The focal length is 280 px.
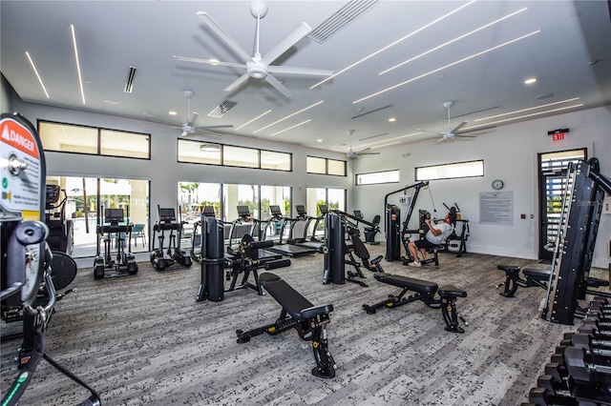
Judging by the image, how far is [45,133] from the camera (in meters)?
6.23

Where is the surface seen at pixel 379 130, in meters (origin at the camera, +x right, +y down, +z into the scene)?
(2.17, -2.14, 8.17)

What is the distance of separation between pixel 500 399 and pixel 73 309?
5033mm

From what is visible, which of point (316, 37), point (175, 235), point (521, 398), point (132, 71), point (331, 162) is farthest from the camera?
point (331, 162)

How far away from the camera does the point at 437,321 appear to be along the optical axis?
11.4ft

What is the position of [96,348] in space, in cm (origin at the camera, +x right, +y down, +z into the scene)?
(-214, 149, 285)

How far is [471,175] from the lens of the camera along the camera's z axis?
8430 millimetres

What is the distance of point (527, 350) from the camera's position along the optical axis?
278cm

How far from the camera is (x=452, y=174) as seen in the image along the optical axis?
8875mm

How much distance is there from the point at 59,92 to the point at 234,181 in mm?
4501

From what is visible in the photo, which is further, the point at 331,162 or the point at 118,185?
the point at 331,162

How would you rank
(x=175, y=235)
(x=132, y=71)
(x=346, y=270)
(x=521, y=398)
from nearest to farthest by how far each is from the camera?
(x=521, y=398) → (x=132, y=71) → (x=346, y=270) → (x=175, y=235)

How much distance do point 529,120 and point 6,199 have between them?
9.58m

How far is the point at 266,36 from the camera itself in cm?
365

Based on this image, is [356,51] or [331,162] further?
[331,162]

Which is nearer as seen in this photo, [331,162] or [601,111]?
[601,111]

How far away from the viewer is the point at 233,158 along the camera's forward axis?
8.94 metres

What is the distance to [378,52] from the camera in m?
4.03

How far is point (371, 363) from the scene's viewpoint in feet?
8.42

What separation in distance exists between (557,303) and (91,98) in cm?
857

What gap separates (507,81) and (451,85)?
3.05 ft

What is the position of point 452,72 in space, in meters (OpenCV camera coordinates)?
(2.45, -2.18, 4.66)

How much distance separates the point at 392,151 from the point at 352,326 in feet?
27.6
